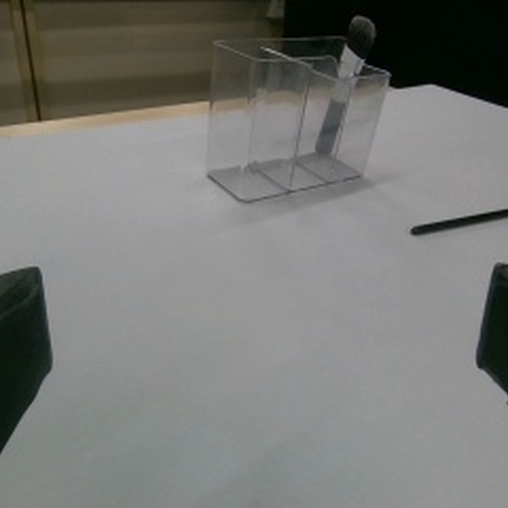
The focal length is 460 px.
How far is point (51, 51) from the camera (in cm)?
138.2
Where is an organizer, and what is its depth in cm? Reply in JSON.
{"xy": [295, 115], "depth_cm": 31.4}
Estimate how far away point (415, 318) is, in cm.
24.5
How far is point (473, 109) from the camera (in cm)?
59.3
